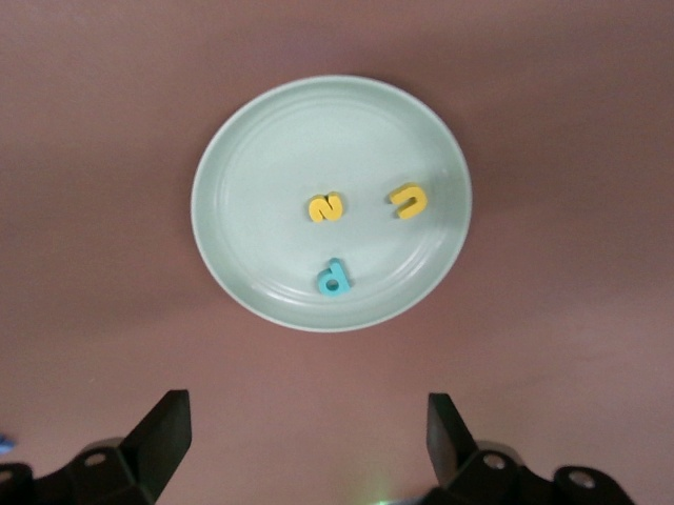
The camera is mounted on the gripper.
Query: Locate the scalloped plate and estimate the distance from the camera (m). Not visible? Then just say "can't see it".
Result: can't see it
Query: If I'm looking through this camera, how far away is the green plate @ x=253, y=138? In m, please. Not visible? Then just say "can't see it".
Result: Roughly 0.28 m
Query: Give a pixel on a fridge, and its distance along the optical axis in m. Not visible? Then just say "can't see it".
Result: can't see it
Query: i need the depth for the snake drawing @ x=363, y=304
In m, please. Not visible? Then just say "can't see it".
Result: can't see it
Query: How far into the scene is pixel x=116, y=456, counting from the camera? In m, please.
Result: Roughly 0.11 m
